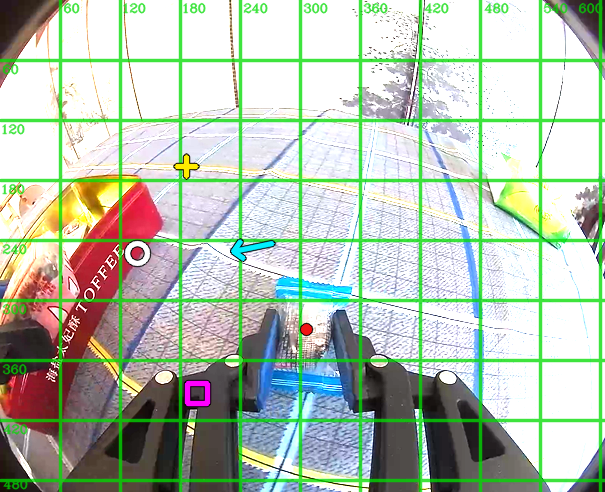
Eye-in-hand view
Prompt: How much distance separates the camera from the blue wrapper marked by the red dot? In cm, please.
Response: ~10.6 cm

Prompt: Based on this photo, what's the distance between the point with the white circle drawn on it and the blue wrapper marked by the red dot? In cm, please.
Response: ~15.3 cm

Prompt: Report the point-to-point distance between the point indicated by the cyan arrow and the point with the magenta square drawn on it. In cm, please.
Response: ~11.2 cm

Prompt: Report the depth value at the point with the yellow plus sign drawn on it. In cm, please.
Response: ~25.6 cm

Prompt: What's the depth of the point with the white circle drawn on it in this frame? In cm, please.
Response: ~15.7 cm

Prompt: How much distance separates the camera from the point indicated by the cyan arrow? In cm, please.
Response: ~16.3 cm

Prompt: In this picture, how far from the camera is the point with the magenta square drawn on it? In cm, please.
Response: ~6.5 cm

